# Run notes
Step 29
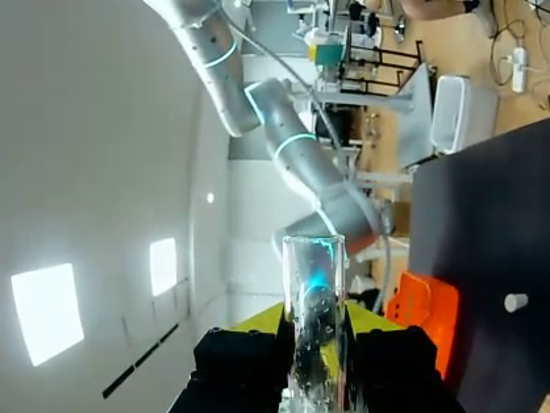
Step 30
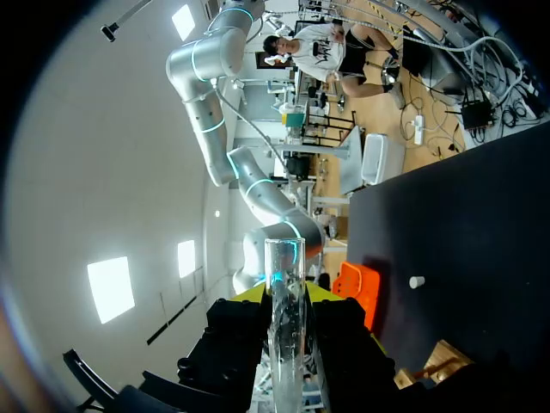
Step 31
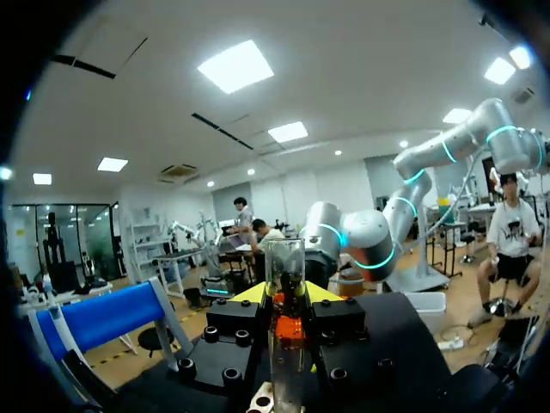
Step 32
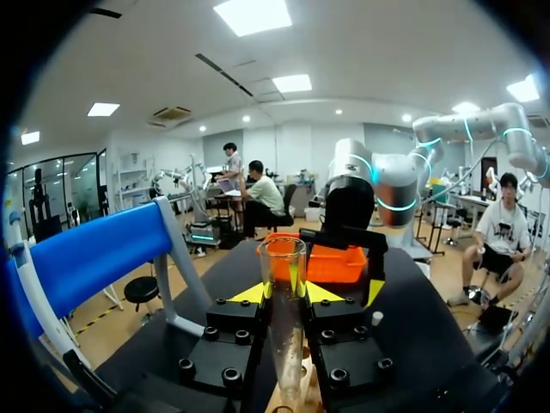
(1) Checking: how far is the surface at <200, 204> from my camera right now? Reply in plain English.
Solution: Roughly 270.5 cm.
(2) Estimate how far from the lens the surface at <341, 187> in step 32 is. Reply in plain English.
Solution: Estimated at 23.0 cm.
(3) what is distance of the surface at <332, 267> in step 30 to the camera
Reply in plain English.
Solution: I'd say 314.9 cm.
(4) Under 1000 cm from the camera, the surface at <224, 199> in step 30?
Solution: yep
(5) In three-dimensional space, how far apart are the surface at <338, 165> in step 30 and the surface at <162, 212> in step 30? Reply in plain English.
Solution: Just about 295.7 cm.
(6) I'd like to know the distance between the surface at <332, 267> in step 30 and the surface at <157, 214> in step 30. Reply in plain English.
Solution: I'd say 298.5 cm.
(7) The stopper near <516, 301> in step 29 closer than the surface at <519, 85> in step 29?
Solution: yep
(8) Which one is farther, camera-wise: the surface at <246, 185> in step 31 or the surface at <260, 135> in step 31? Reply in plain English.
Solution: Looks like the surface at <246, 185> in step 31.
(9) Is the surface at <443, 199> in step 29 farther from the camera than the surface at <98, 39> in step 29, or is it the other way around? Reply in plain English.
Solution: The surface at <98, 39> in step 29 is the more distant one.
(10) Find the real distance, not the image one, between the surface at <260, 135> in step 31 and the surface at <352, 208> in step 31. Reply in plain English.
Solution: The distance is about 337.9 cm.
